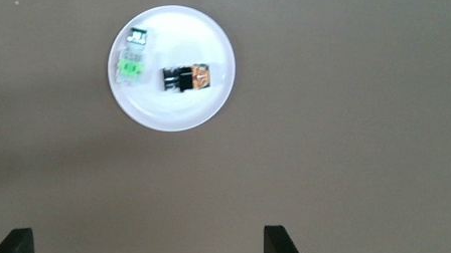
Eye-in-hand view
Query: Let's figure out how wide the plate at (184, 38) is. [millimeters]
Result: 186 mm
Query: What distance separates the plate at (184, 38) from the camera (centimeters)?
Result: 57.7 cm
